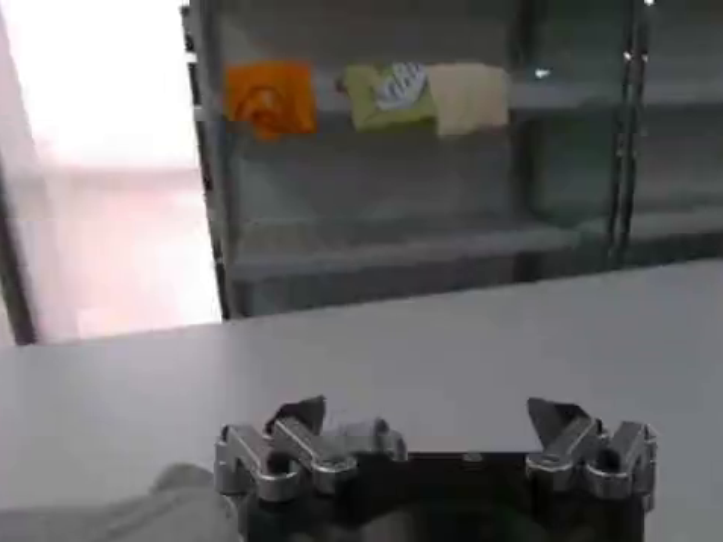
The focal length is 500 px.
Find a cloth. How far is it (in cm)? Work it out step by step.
Pixel: (269, 93)
Endpoints: (224, 103), (313, 98)
Size in the image = √((313 − 224)² + (103 − 98)²) = 89 px
True size ≈ 18.6 cm
Distance from the camera = focal length × true size / size in the image = 500 × 18.6 / 89 = 104.5 cm
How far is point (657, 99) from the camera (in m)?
1.31
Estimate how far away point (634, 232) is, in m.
1.40
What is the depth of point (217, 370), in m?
0.50
